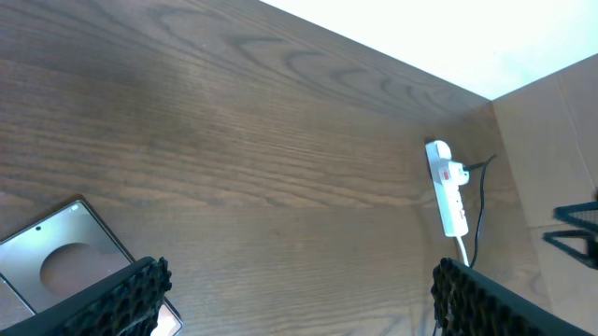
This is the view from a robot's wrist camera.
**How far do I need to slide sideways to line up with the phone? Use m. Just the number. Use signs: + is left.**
+0.214

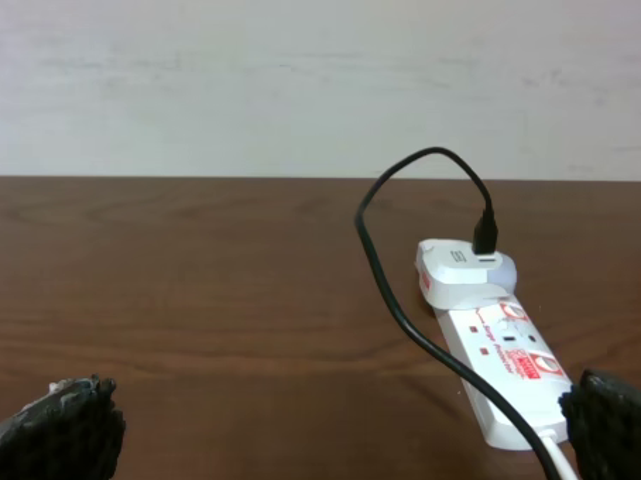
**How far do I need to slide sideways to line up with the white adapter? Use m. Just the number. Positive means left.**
-0.110

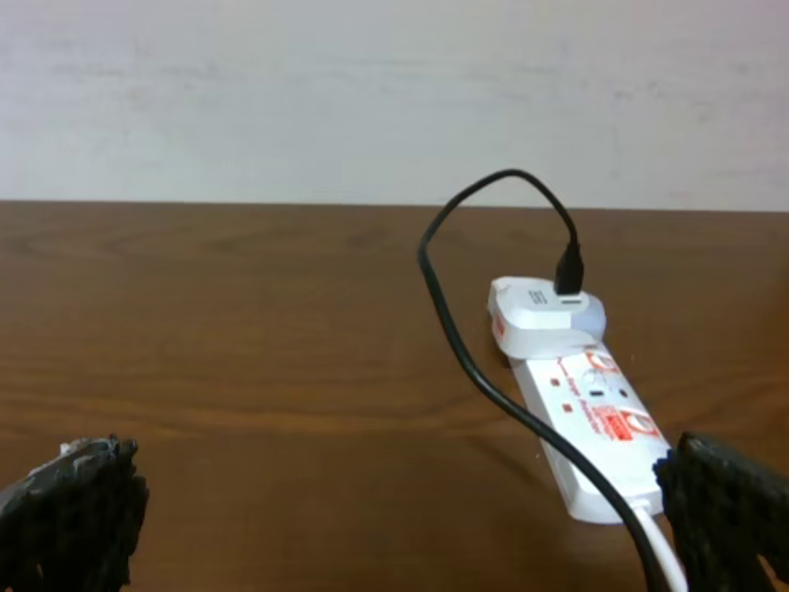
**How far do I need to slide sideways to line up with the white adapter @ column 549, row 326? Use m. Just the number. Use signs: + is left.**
-0.098

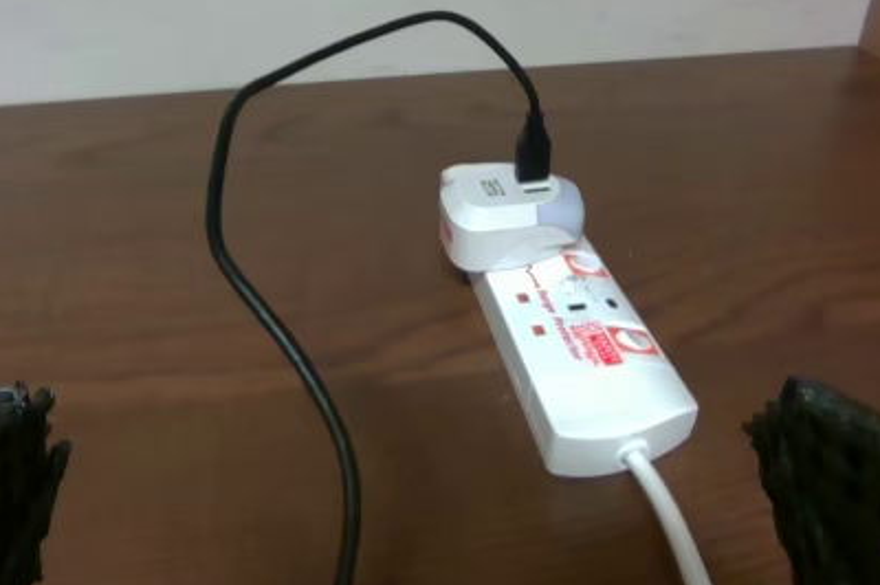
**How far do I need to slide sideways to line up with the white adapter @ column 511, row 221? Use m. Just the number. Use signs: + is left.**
-0.054

